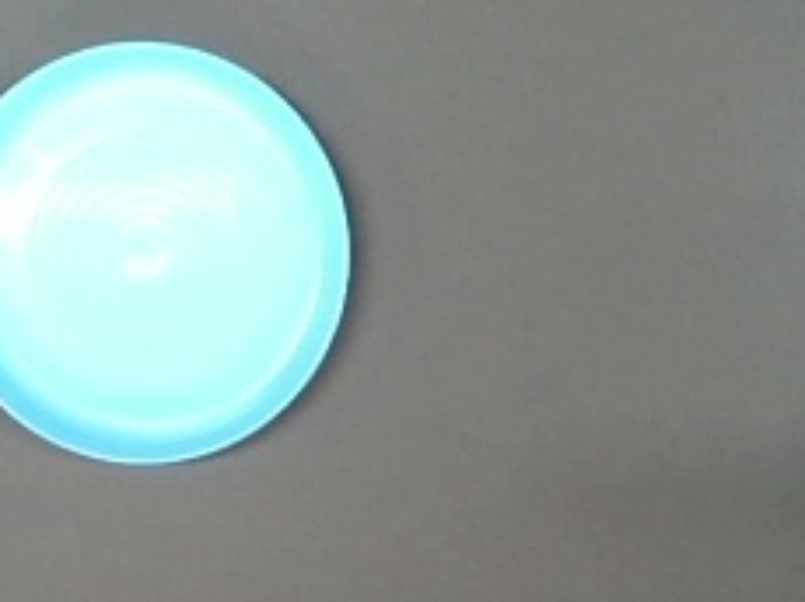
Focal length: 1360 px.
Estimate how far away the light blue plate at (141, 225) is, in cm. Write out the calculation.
Physical size ≈ 18.5 cm
Edges: (143, 43), (143, 463)
Size in pixels = 463 - 43 = 420 px
Depth = focal length × physical size / size in pixels = 1360 × 18.5 / 420 = 59.9 cm
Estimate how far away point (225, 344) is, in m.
0.615
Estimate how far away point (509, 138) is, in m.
0.602
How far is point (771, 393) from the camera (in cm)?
61.1
